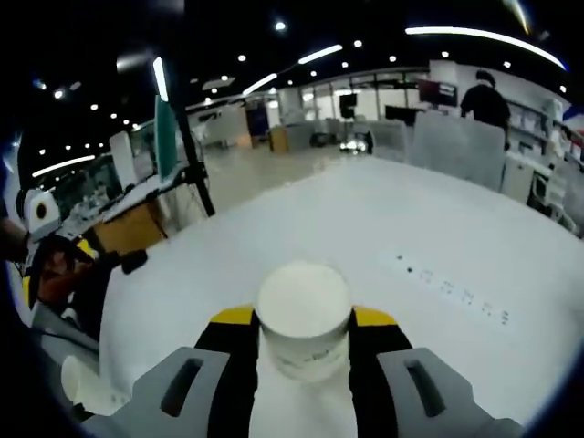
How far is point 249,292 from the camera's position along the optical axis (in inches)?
11.85

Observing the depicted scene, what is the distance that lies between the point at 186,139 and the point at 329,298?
2.137ft

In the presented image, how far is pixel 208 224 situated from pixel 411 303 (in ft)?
1.784

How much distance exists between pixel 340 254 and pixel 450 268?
8.43 inches

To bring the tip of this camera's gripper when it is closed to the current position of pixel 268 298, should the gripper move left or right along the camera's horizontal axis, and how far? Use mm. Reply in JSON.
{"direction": "left", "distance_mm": 28}

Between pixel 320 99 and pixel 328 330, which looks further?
pixel 320 99

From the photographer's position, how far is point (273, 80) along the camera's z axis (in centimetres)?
478.5

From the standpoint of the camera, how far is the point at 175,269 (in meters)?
0.367

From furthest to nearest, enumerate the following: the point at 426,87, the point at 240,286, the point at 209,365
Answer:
the point at 426,87, the point at 240,286, the point at 209,365

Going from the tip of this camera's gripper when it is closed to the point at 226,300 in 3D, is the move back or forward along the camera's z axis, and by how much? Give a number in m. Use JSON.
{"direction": "forward", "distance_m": 0.161}

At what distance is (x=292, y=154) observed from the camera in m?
4.589

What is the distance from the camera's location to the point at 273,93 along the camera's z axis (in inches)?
194.30

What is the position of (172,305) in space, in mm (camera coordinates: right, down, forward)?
(-239, 154, 279)

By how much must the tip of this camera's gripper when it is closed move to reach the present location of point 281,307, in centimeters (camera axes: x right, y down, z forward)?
(-2.1, -1.2, -3.6)

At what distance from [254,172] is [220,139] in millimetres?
2205

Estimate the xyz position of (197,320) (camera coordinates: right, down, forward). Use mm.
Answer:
(-168, 159, 252)

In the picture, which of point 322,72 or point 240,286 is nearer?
point 240,286

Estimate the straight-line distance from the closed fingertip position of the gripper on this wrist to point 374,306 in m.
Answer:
0.165

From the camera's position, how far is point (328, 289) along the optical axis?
0.323ft

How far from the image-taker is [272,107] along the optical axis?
5.131 metres

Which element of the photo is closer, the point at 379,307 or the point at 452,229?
the point at 379,307

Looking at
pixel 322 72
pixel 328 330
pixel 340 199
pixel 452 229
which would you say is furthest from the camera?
pixel 322 72

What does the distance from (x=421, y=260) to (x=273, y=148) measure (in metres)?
5.058

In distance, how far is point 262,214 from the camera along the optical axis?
53.6cm

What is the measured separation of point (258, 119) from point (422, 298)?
19.686ft

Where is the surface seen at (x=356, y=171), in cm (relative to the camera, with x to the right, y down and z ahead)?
(23.0, -21.4, 76.9)

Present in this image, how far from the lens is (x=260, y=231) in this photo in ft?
1.520
